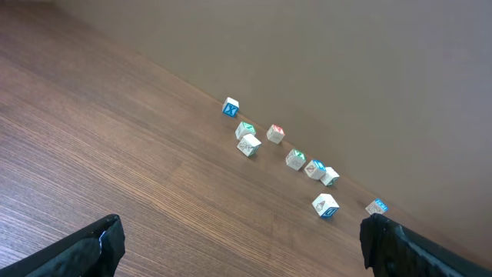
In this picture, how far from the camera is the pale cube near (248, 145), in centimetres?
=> 47.6 centimetres.
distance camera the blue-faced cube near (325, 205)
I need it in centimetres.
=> 44.6 centimetres.
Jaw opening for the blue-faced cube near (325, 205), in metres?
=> 0.042 metres.
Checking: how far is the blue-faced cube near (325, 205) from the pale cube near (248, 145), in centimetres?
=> 17.6 centimetres.
